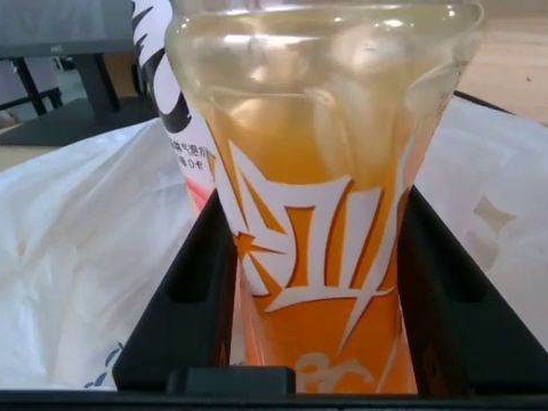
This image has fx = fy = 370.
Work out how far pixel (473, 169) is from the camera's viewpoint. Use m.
0.168 meters.

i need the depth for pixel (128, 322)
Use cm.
21.0 centimeters.

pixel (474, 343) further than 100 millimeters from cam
No.

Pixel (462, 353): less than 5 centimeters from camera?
No.

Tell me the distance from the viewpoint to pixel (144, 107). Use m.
0.599 meters.

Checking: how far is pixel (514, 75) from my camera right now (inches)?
15.4 inches.

